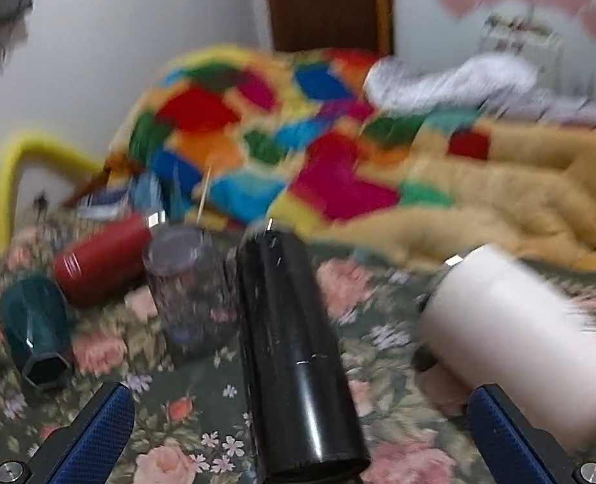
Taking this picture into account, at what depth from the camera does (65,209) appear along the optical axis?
2.348 ft

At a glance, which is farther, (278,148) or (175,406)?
(278,148)

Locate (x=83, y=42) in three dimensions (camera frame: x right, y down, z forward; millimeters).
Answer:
(-840, -812, 1274)

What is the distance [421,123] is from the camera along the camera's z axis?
71.3cm

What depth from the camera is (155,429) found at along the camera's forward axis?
0.828 ft

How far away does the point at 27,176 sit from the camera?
1.168m

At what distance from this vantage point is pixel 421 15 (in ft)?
5.545

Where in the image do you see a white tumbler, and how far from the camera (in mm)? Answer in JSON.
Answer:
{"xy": [528, 344], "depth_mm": 187}

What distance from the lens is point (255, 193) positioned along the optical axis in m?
0.619

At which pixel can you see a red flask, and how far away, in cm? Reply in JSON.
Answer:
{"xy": [102, 257], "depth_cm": 34.5}

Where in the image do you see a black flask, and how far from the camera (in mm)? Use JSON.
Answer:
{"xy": [295, 360], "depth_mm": 218}

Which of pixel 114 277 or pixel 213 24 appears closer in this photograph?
pixel 114 277

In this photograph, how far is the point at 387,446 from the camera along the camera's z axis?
0.226 m

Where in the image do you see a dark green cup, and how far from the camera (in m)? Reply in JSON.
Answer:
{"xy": [35, 324], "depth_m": 0.275}

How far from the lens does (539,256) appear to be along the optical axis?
0.443 meters

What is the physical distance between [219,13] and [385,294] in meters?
2.383

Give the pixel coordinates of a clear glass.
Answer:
(188, 289)

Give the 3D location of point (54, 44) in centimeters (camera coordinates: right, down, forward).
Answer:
(-89.2, -75.8, 114.1)

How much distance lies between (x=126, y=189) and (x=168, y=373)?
58.4cm

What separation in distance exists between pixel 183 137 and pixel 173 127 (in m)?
0.041

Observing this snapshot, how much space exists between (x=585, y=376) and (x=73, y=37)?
1.707 metres

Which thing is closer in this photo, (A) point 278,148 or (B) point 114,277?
(B) point 114,277
